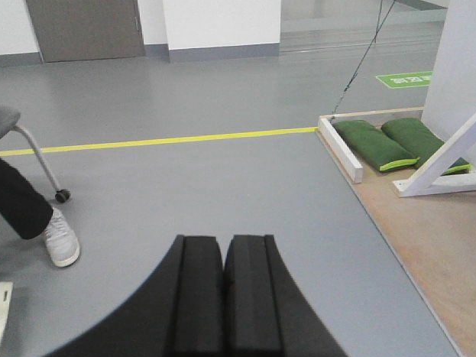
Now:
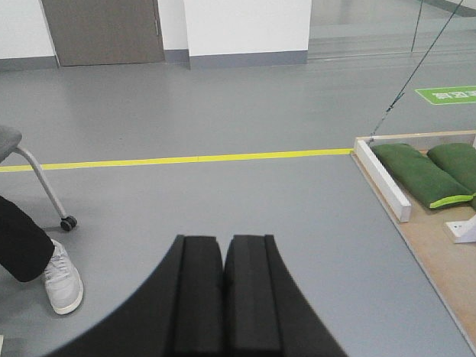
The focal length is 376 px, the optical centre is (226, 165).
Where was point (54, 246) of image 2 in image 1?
[53, 210]
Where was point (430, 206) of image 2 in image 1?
[380, 168]
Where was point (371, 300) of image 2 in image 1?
[327, 242]
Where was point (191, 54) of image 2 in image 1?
[170, 48]
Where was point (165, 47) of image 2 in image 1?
[145, 42]
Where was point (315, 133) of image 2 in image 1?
[284, 115]
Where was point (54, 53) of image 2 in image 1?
[38, 50]
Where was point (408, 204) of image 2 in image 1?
[360, 167]
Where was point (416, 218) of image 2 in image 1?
[368, 179]
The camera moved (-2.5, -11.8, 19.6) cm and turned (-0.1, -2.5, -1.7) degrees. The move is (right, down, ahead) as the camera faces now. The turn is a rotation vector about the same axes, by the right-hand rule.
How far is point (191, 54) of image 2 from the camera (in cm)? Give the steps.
In image 1: (170, 48)
Lens distortion: small
Corrected for the turn = (170, 48) rotated by (0.1, 2.5, 1.7) degrees = (190, 47)
Shift in y = 47 - 54 = -7 px, too small to triangulate
Depth by eye ~ 301.9 cm
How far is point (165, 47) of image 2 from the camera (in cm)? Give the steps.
In image 1: (145, 42)
Lens distortion: small
Corrected for the turn = (145, 42) rotated by (0.1, 2.5, 1.7) degrees = (166, 40)
Shift in y = 40 - 47 = -7 px, too small to triangulate
Depth by eye ~ 321.9 cm
